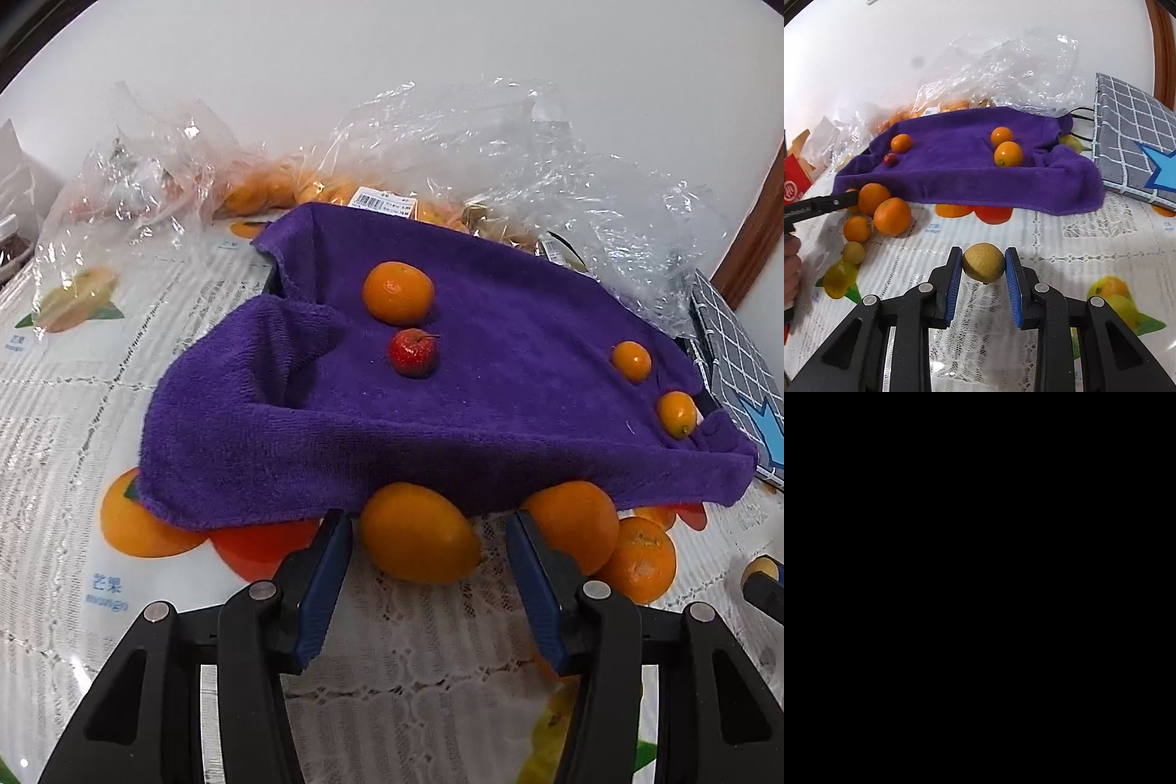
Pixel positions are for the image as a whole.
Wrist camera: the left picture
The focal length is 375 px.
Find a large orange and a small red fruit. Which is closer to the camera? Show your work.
Large orange: pixel (418, 542), depth ≈ 10.9 cm
Small red fruit: pixel (413, 352), depth ≈ 17.5 cm
Depths: 10.9 < 17.5
Closer: large orange
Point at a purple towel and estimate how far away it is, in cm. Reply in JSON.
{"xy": [497, 390], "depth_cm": 20.2}
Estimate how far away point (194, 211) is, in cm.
20.4
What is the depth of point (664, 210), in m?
0.253
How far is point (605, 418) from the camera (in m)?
0.221
